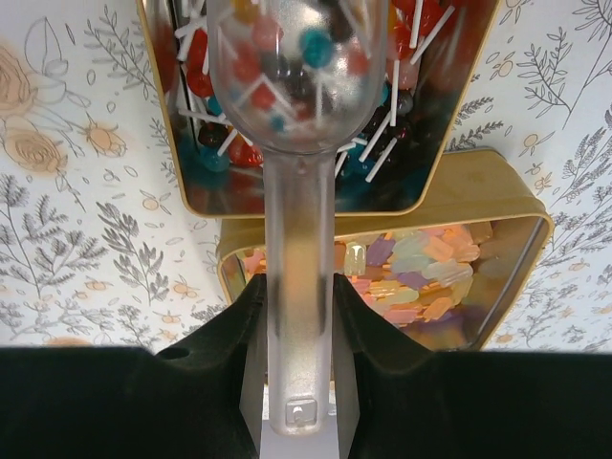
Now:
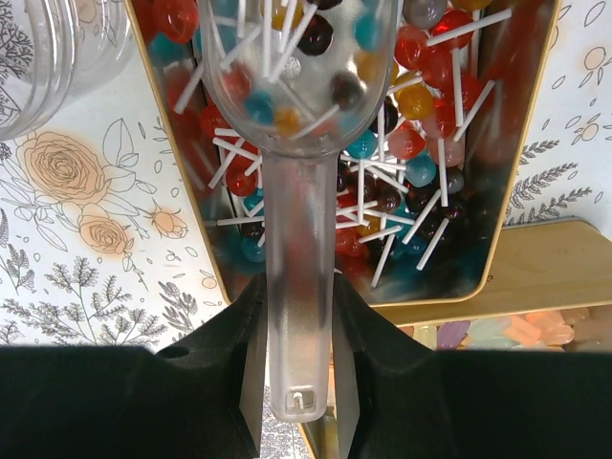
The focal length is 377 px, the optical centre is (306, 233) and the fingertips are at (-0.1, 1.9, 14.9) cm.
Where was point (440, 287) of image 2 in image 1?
[383, 203]
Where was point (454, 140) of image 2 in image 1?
[411, 63]
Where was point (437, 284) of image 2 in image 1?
[381, 201]
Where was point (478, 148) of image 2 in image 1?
[432, 74]
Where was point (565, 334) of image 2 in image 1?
[473, 252]
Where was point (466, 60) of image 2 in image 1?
out of view
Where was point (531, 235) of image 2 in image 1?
[452, 162]
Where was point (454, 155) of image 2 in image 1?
[409, 78]
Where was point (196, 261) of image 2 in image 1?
[136, 181]
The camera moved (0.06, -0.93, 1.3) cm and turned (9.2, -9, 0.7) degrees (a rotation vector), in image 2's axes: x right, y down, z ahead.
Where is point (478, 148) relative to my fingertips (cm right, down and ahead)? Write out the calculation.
Same point in image 1: (432, 74)
Lens distortion: too large to triangulate
Estimated depth ≈ 15.9 cm
Right of the camera = (x − centre x) × depth ÷ focal length = (478 − 306) × 15.9 ÷ 377 = 7.3 cm
Down from the camera = (y − centre y) × depth ÷ focal length = (148 − 233) × 15.9 ÷ 377 = -3.6 cm
Offset = (right, down, depth) − fingertips = (7.3, -3.6, 15.9) − (-0.1, 1.9, 14.9) = (7.4, -5.5, 1.0) cm
Would the fingertips close on that exact spot? no
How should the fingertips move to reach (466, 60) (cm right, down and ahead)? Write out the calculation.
Same point in image 1: out of view, so can't triangulate
Estimated depth ≈ 14.6 cm
Right of the camera = (x − centre x) × depth ÷ focal length = (466 − 306) × 14.6 ÷ 377 = 6.2 cm
Down from the camera = (y − centre y) × depth ÷ focal length = (60 − 233) × 14.6 ÷ 377 = -6.7 cm
Offset = (right, down, depth) − fingertips = (6.2, -6.7, 14.6) − (-0.1, 1.9, 14.9) = (6.3, -8.6, -0.3) cm
Would the fingertips close on that exact spot? no
